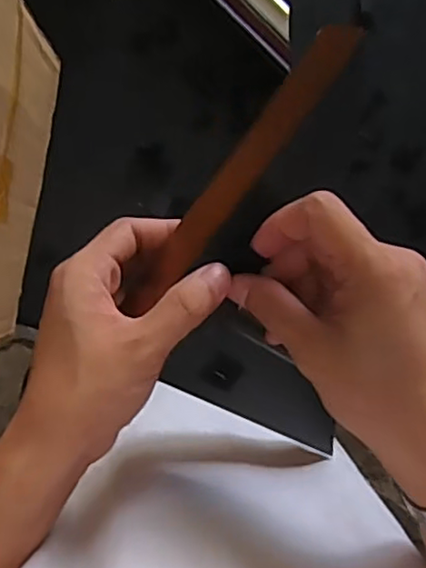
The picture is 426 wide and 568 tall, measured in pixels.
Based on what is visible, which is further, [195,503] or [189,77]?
[189,77]

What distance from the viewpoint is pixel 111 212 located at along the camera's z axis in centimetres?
62.5

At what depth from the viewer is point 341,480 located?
1.385 feet

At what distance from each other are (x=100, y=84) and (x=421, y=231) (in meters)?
0.36

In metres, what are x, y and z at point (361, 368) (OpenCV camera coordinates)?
(0.064, 0.036, 0.271)

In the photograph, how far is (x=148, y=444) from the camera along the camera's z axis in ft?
1.24

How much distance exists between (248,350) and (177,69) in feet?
1.19

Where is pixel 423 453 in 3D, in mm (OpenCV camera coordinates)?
(89, 71, 269)

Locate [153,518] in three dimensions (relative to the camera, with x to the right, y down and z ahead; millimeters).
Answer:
(-30, 117, 318)

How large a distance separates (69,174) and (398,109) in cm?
34.1

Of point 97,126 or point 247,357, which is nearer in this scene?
point 247,357

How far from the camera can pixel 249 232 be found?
0.31m

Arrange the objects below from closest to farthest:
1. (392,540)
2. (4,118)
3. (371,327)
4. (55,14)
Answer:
(371,327) < (392,540) < (4,118) < (55,14)

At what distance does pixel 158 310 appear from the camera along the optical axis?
0.983 ft

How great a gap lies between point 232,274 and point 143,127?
1.148 ft

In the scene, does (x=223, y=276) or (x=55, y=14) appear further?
(x=55, y=14)

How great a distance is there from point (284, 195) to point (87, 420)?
0.14 meters

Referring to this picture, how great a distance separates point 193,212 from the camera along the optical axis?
1.104 feet

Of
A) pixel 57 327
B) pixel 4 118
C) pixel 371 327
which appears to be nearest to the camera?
pixel 371 327

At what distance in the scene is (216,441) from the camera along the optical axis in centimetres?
40.8

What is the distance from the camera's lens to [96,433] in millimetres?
296

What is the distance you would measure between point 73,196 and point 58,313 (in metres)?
0.35

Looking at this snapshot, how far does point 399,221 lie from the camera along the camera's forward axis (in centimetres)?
64.9
